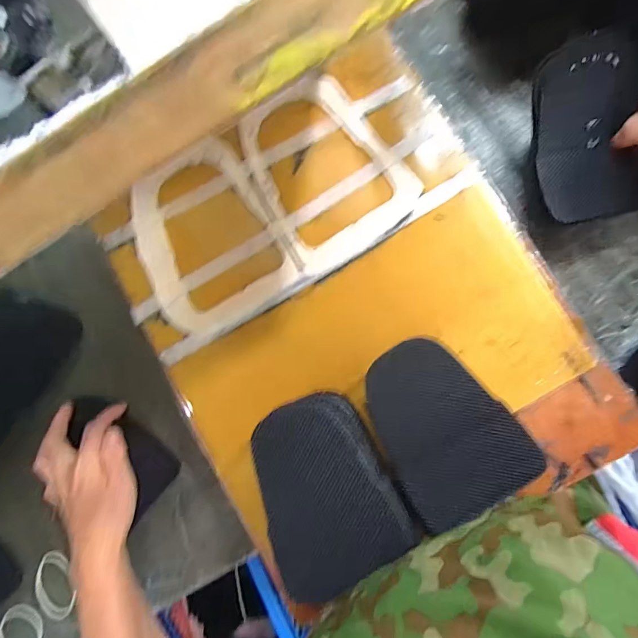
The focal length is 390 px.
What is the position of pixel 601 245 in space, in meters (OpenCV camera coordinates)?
(0.281, -0.074, 0.354)

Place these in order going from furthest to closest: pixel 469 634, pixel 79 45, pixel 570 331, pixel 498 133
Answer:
pixel 498 133 > pixel 79 45 > pixel 570 331 > pixel 469 634

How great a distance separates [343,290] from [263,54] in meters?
0.23

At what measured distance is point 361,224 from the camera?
368 millimetres

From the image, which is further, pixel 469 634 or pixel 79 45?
pixel 79 45

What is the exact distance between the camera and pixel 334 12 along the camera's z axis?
151mm

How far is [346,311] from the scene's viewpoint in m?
0.37

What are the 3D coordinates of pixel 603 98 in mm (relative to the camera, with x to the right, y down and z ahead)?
(243, -188, 303)

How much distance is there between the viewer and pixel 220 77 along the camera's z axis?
159 millimetres

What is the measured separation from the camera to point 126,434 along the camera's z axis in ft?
1.43

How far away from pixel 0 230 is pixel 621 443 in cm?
43.7

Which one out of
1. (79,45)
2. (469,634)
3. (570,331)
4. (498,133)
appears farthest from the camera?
(498,133)

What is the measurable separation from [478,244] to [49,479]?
471 millimetres

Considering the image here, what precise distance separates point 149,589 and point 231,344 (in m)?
0.28

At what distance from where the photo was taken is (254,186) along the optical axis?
0.40 metres

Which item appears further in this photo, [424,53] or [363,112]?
[424,53]

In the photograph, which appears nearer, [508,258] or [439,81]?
[508,258]

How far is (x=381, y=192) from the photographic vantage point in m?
0.37

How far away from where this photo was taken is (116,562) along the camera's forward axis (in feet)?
1.24

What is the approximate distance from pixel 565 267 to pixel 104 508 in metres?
0.50

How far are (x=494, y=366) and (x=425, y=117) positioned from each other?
0.25 m

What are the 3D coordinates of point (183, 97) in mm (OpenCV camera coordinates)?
(-52, -88, 162)

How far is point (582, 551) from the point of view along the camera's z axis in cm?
18.9
